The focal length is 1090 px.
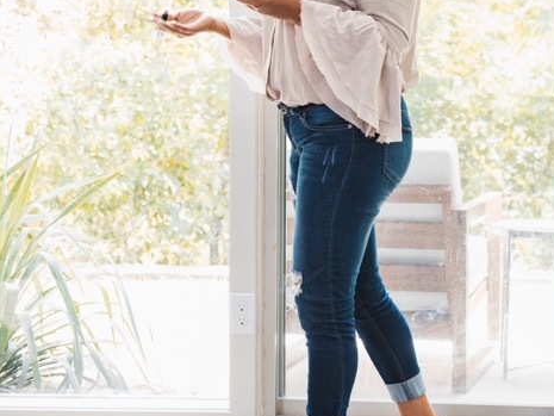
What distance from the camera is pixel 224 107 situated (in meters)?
3.09

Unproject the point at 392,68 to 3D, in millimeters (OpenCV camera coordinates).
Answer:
(246, -298, 2315)

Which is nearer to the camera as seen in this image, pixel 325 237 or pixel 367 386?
pixel 325 237

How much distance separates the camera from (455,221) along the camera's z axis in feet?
9.80

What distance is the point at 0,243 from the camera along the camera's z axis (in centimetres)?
325

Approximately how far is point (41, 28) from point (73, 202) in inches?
19.7

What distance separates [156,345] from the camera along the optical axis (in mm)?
3250

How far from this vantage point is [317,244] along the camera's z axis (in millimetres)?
2380

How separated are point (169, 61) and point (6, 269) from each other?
76 centimetres

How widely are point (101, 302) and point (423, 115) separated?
1.07 metres

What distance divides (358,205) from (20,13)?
4.36 ft

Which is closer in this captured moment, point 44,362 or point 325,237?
point 325,237

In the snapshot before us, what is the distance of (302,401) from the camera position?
10.2ft

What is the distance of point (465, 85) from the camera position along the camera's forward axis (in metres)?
2.95

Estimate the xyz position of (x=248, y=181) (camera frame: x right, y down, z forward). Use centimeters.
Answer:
(-7, -7, 299)

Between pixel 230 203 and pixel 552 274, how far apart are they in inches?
35.5

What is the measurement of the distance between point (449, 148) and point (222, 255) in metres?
0.71

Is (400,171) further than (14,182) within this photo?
No

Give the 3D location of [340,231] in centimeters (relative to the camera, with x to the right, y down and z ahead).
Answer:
(14, 5, 237)

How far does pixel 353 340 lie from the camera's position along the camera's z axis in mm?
2465

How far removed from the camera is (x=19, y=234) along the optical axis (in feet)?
10.7
